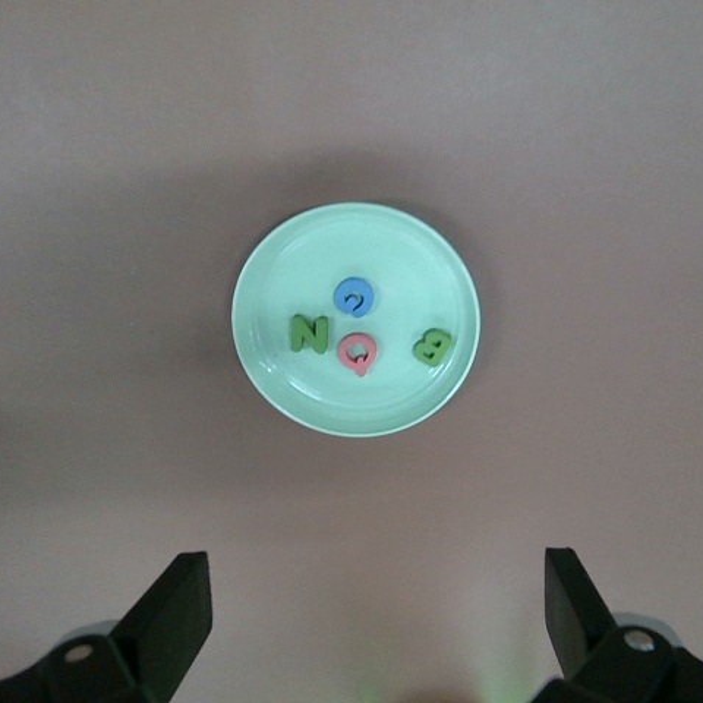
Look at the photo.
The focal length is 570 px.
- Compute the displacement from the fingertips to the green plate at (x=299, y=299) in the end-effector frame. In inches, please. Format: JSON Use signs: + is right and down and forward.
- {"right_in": -3.2, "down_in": -2.7, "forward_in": 12.4}
